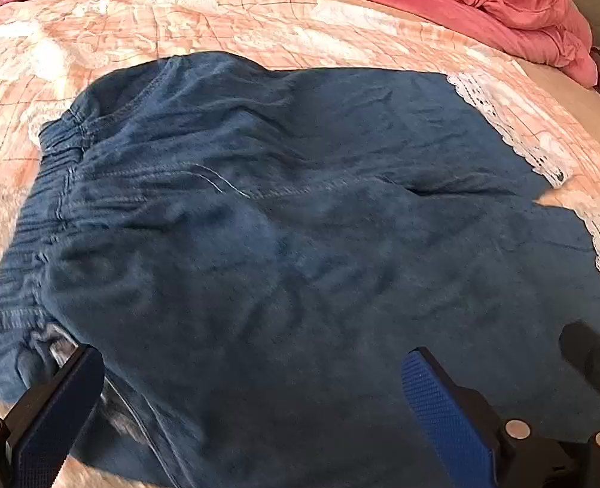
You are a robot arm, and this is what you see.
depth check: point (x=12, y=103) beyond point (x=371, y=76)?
No

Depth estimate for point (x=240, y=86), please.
Roughly 252 mm

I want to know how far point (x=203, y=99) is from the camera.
Roughly 230 mm

